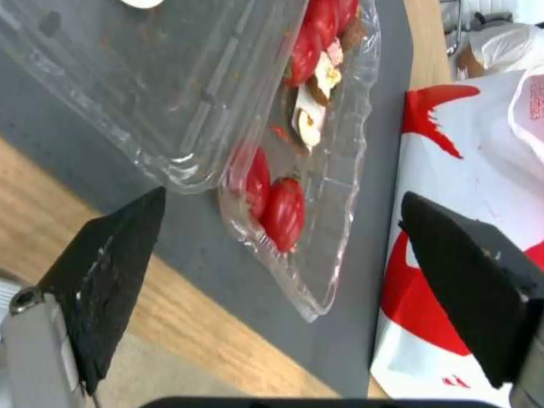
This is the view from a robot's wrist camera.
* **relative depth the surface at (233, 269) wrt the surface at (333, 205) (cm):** -6
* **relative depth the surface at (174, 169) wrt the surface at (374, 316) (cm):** -19
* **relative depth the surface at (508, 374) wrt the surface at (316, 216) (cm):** -13
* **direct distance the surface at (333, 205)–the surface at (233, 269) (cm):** 9
